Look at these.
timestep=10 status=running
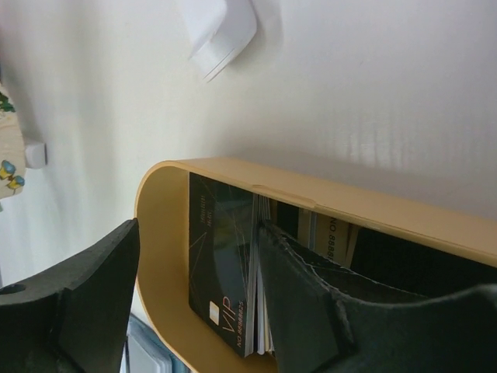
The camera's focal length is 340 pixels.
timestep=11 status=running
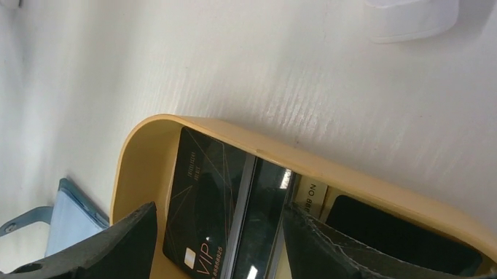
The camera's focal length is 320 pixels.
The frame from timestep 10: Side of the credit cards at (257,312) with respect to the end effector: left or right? Right.
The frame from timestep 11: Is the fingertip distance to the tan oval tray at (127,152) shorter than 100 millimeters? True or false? True.
